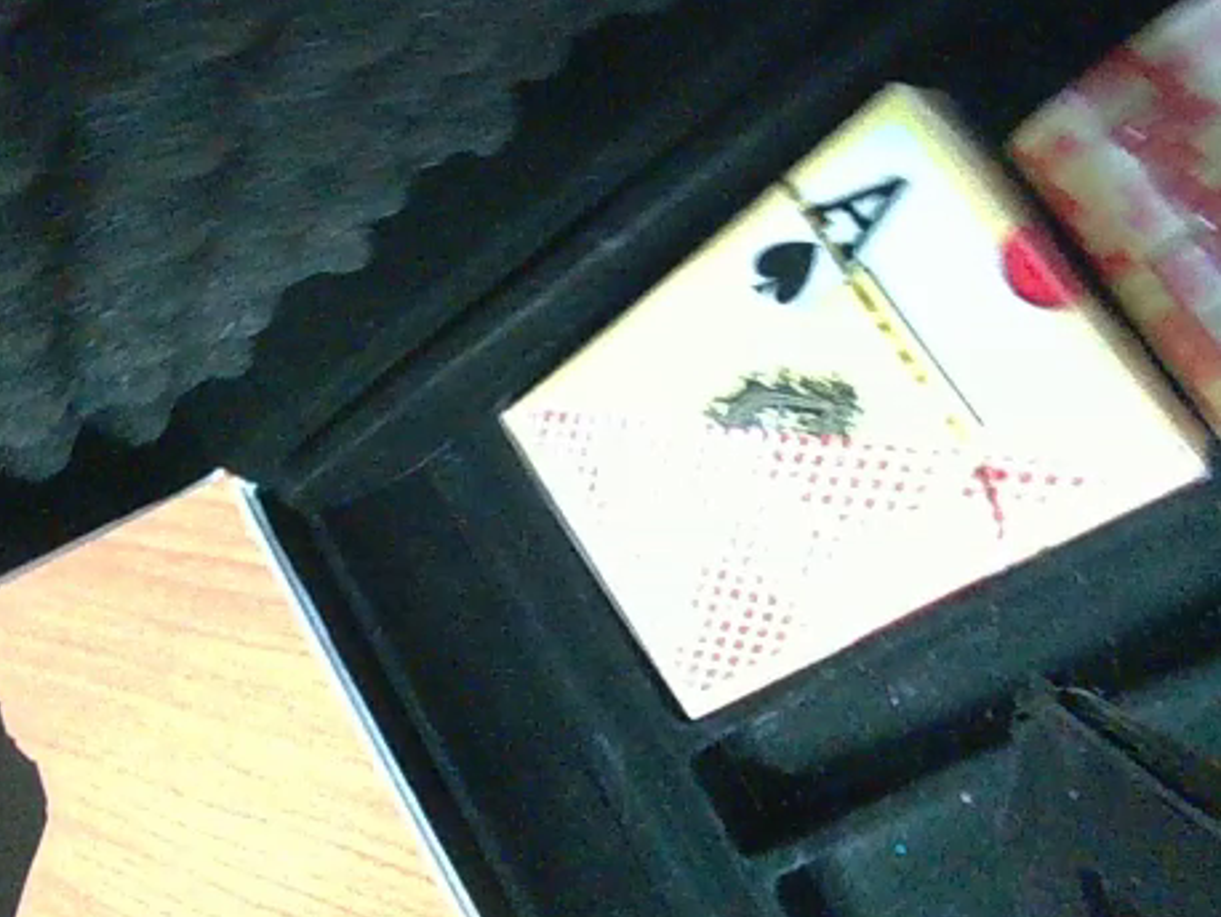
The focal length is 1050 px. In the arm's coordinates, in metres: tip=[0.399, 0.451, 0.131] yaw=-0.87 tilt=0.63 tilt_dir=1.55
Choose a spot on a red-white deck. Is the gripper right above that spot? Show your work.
Red-white deck: pixel (862, 430)
Going straight down, the gripper lands at: (775, 554)
Error right in the image ≈ 0.012 m
Error up in the image ≈ 0.021 m
Image right, in the arm's axes = (cos(yaw), sin(yaw)) = (cos(-0.87), sin(-0.87)) = (0.645, -0.764)
Image up, in the arm's axes = (-sin(yaw), cos(yaw)) = (0.764, 0.645)
Move = error right · image right + error up · image up = 0.012 · (0.645, -0.764) + 0.021 · (0.764, 0.645) = (0.024, 0.004) m
Goal = tip + move = (0.399, 0.451) + (0.024, 0.004) = (0.423, 0.455) m
Distance to move = √(0.024² + 0.004²) = 0.024 m
Lined up (within 0.02 m)? 0.024 ≥ 0.02, so no
